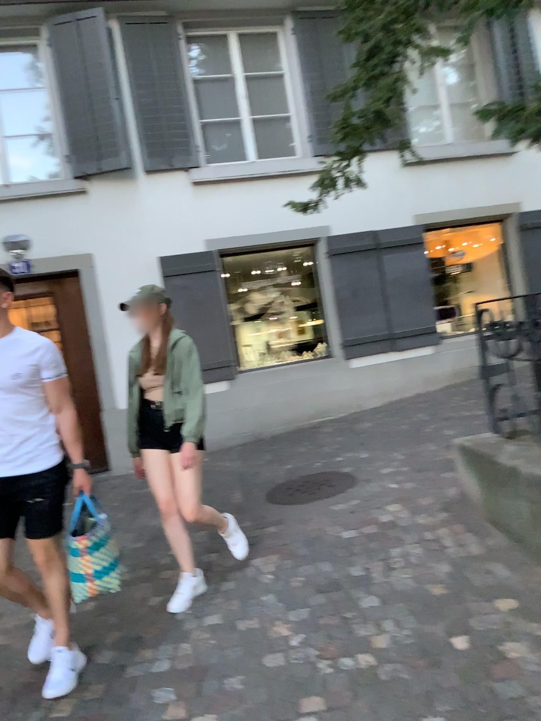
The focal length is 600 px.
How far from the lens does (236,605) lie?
294cm

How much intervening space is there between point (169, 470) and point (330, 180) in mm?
1627

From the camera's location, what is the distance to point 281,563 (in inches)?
131

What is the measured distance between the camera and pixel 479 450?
11.5ft

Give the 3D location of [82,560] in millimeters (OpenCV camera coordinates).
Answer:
(-791, 877, 2531)

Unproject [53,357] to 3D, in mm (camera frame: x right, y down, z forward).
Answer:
(-942, 22, 2623)

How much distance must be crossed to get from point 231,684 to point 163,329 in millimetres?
1666

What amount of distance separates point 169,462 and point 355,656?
4.18 ft

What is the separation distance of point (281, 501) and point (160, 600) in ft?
4.68

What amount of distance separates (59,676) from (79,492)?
29.4 inches

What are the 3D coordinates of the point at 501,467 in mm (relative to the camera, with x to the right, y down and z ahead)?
(1246, 617, 3221)

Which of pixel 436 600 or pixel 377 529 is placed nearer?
pixel 436 600

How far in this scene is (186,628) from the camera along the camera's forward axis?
9.25 ft

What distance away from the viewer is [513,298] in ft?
11.8

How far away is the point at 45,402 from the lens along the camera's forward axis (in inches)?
100

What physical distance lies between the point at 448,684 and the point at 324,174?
2030mm

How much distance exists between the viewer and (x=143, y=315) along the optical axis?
3109mm

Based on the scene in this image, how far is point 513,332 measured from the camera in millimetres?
3354

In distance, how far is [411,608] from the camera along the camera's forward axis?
8.70 ft
